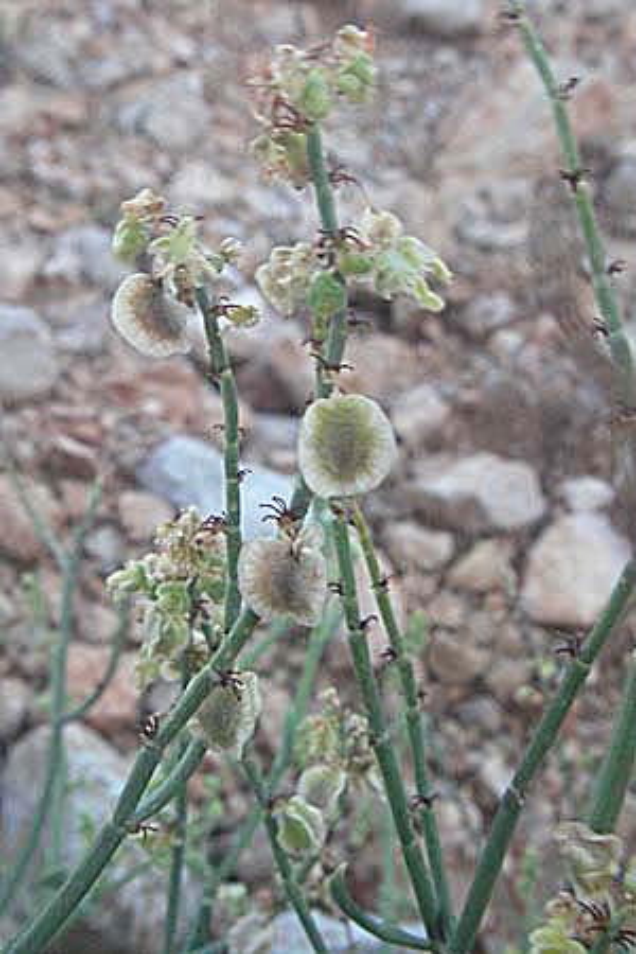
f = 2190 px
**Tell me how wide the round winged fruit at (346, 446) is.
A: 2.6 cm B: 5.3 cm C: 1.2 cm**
C

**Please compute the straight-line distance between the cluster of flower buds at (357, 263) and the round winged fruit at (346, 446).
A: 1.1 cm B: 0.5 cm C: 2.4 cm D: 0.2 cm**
C

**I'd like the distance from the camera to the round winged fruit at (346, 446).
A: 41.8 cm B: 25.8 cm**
B

